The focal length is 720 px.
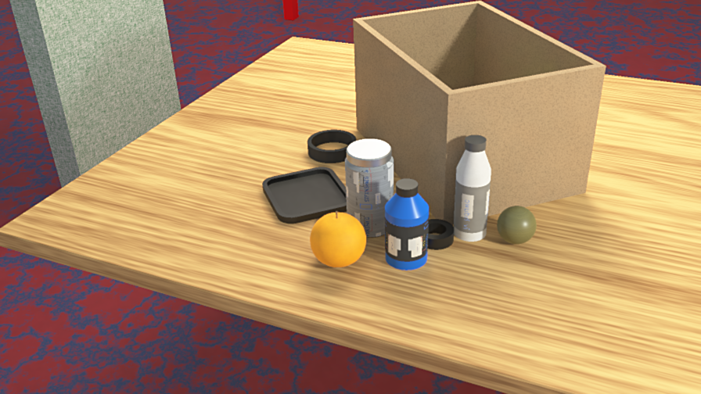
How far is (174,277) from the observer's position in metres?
1.021

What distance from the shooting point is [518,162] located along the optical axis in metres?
1.101

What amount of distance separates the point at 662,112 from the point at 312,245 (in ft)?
2.743

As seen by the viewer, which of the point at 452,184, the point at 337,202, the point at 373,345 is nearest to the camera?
the point at 373,345

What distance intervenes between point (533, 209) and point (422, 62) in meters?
0.397

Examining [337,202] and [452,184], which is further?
[337,202]

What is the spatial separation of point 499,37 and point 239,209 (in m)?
0.569

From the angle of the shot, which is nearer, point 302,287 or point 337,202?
point 302,287

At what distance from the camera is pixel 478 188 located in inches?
40.41

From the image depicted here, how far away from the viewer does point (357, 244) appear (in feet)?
3.265

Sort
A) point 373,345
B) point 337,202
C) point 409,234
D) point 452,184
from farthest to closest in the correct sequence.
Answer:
1. point 337,202
2. point 452,184
3. point 409,234
4. point 373,345

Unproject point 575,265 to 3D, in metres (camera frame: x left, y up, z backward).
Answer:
(-0.318, -0.097, -1.016)

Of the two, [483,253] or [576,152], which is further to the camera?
[576,152]

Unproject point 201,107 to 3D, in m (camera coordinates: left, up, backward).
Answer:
(0.317, 0.191, -1.530)

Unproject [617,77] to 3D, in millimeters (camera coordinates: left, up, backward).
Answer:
(-593, 265, -1597)

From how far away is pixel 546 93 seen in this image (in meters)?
1.055

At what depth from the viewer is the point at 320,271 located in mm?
1022

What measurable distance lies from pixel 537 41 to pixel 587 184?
0.254m

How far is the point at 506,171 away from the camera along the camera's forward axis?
43.35 inches

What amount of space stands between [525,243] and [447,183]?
14.6 centimetres

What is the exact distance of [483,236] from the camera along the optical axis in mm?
1078

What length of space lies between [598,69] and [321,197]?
18.66 inches

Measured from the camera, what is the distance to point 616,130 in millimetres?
1376
